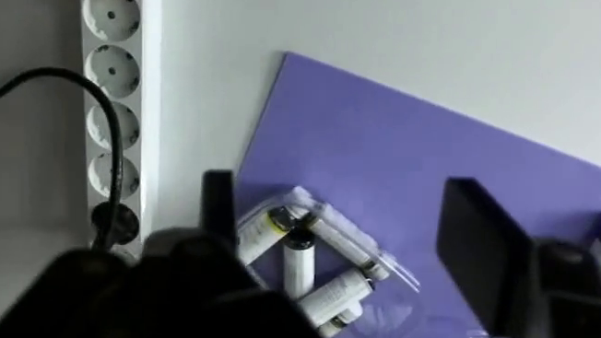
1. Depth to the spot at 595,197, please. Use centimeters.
Close to 52.2 cm.
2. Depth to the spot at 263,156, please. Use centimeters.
Close to 52.8 cm.
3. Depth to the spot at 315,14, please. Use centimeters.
Close to 47.4 cm.
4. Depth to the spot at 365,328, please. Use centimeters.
Close to 59.9 cm.
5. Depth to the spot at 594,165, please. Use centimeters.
Close to 51.1 cm.
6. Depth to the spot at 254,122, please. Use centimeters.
Close to 51.7 cm.
